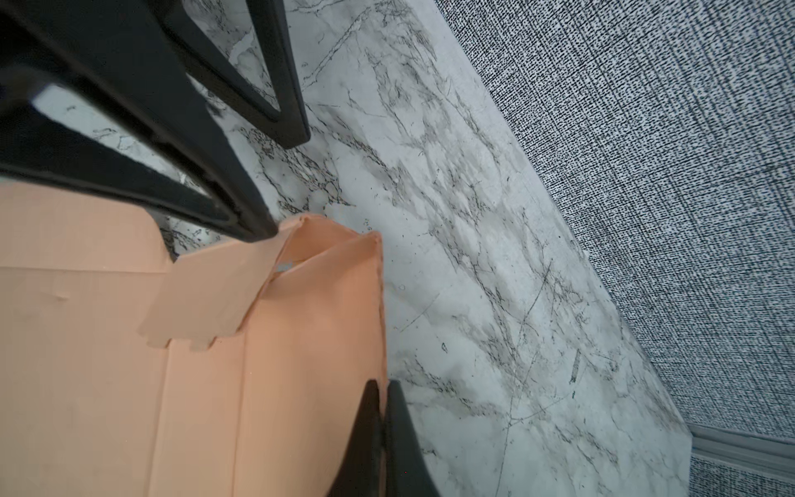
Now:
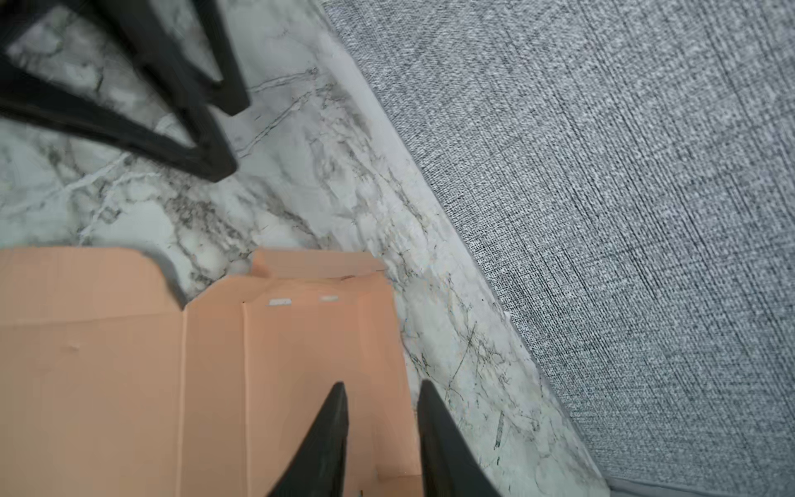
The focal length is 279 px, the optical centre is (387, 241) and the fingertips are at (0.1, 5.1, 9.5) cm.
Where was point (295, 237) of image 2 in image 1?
[367, 168]
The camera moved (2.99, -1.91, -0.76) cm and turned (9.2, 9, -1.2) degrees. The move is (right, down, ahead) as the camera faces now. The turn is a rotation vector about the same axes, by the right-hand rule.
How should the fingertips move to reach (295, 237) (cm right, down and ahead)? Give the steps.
Same point in image 1: (367, 168)
Lens distortion: small
Without the rotation = (367, 168) rotated by (-9.2, -9, 1.2) degrees = (324, 212)
Shift in x = 324 − 295 = 29 px
Pixels from centre = 324 − 387 = -63 px
Depth = (focal length × move right − pixels from centre × move ahead) / shift = (279 × 2.99 − (-63) × (-0.76)) / 29 = (834.21 − 47.88) / 29 = 786.33 / 29 = 27.1 cm
Right of the camera = (x − centre x) × depth / focal length = (295 − 387) × 27.1 / 279 = -8.9 cm
Down from the camera = (y − centre y) × depth / focal length = (237 − 241) × 27.1 / 279 = -0.4 cm
Offset = (right, down, depth) − fingertips = (-8.9, -0.4, 27.1) − (0.1, 5.1, 9.5) = (-9.0, -5.5, 17.6) cm
Between the fingers? no
